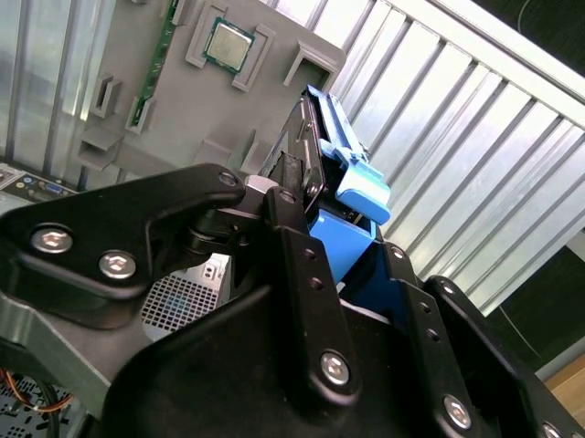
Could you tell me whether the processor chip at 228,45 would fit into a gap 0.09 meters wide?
Yep
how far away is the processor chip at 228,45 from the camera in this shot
Around 0.325 meters
